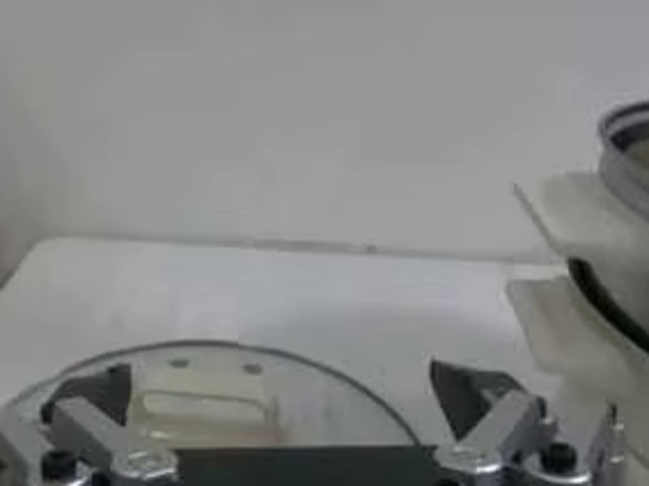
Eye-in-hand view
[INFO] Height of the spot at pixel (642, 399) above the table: 12.4 centimetres
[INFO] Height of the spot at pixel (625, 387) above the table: 12.5 centimetres
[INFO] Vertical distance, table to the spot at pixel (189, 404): 5.6 centimetres
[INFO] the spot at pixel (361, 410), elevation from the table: 0.0 centimetres
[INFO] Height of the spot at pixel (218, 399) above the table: 6.0 centimetres
